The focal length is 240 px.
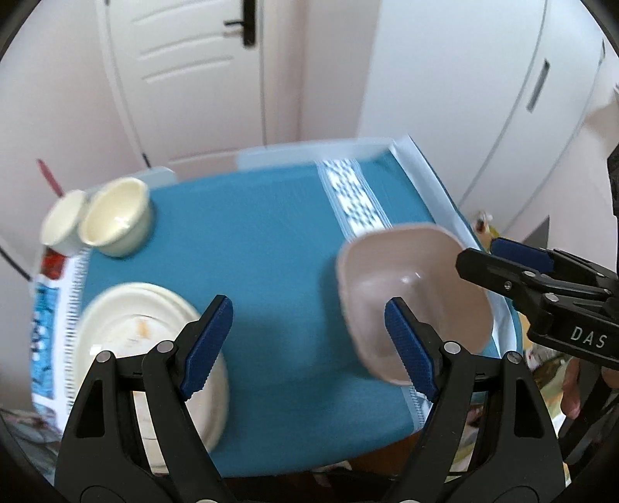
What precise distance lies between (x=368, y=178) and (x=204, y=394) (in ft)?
1.165

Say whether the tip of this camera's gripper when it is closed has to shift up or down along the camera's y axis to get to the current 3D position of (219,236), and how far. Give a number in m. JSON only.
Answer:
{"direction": "up", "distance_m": 0.047}

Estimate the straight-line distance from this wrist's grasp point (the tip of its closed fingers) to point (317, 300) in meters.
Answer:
0.115

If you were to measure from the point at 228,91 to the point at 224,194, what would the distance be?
0.973 m

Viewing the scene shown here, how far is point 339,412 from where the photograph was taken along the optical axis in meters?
0.179

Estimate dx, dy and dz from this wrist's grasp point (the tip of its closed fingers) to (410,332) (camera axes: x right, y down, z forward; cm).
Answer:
(4.0, -0.1, -4.7)

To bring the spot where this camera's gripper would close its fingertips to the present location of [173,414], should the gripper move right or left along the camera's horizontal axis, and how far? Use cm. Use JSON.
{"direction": "left", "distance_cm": 3.7}

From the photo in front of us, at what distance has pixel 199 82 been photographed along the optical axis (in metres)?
0.874

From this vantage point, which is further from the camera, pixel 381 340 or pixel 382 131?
pixel 382 131

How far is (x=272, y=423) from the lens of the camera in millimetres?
170

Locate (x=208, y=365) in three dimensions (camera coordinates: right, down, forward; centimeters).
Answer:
(-4.0, 4.7, 7.9)

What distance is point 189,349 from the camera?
7.1cm

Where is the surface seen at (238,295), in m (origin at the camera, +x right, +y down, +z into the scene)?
(-0.074, 0.052, 0.240)

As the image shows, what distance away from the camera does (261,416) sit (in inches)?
6.80

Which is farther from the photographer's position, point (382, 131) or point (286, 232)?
point (382, 131)

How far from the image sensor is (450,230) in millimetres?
297

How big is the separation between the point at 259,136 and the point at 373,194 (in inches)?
42.01

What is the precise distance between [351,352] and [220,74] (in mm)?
1219

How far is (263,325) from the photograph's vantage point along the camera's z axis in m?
0.225

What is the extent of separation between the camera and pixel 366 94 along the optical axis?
392mm

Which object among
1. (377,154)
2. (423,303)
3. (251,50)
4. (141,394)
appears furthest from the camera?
(251,50)

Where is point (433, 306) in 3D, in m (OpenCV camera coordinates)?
(0.144, 0.068, 0.242)

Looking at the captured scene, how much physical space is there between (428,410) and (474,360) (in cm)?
18.0

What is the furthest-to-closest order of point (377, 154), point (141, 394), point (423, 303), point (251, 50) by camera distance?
point (251, 50) → point (377, 154) → point (423, 303) → point (141, 394)

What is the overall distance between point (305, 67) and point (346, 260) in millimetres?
1039

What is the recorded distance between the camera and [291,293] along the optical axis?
246 mm

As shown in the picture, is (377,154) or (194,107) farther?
(194,107)
